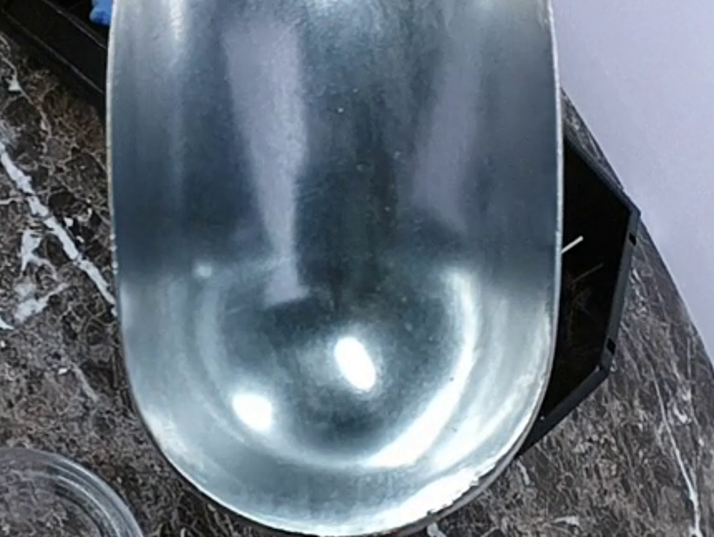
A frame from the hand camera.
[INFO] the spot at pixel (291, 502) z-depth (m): 0.08
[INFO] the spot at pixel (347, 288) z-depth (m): 0.09
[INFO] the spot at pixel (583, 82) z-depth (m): 0.54
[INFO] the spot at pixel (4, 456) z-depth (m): 0.18
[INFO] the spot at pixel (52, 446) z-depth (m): 0.20
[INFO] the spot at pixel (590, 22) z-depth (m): 0.52
